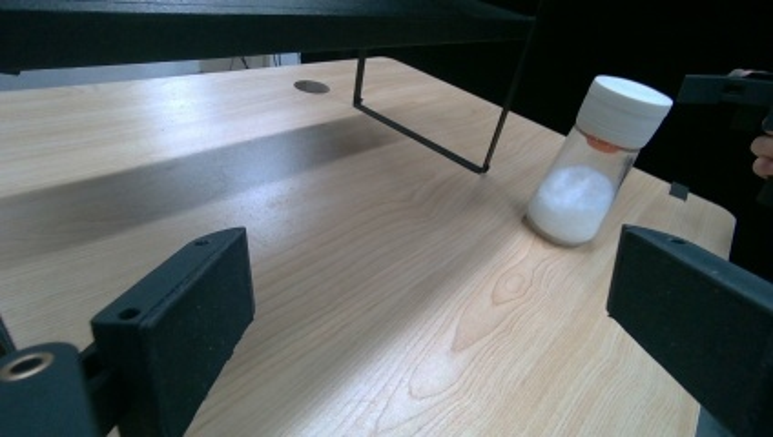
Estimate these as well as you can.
From the lens, the white lid is about eleven inches away.
The white lid measures two inches across.
